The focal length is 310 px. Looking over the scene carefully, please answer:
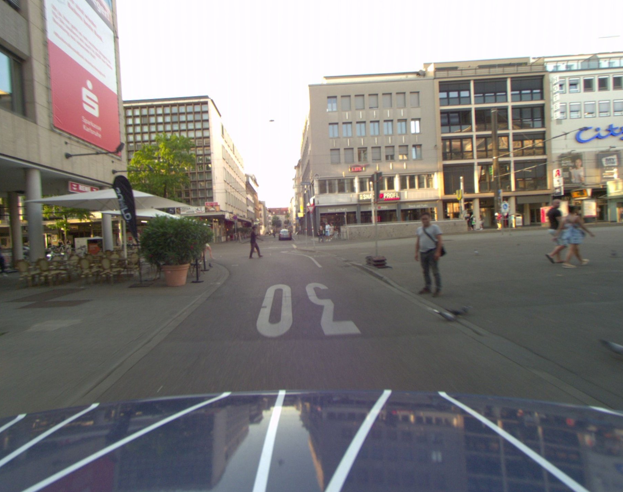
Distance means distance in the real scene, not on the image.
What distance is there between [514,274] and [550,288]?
163 centimetres

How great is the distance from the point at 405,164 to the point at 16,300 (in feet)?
125

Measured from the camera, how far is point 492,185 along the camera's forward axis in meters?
40.0

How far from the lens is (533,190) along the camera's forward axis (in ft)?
131

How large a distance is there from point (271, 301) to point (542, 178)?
44881 millimetres

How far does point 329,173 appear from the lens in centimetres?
3787

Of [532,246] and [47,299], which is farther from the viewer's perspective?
[532,246]

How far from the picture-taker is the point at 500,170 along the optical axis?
131 ft

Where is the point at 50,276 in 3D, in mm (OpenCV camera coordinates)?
(-7659, 893, 8435)

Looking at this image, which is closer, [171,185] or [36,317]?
[36,317]

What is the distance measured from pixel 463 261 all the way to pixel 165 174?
29248 millimetres

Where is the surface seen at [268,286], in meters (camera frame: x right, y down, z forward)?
(-1.28, 1.14, 8.76)

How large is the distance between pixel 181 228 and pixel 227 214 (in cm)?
3103

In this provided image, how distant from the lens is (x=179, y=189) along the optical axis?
119 ft

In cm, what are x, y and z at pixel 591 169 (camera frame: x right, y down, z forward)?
(3326, -935, 4064)

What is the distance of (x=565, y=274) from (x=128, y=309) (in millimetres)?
10289

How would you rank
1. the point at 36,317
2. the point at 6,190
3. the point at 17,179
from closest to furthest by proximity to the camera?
the point at 36,317
the point at 17,179
the point at 6,190

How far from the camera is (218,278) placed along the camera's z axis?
34.7 ft

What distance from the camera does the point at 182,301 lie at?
7.05 m

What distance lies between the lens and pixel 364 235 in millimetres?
31315

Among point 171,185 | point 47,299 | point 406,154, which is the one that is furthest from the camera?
point 406,154

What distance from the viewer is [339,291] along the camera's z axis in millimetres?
7791
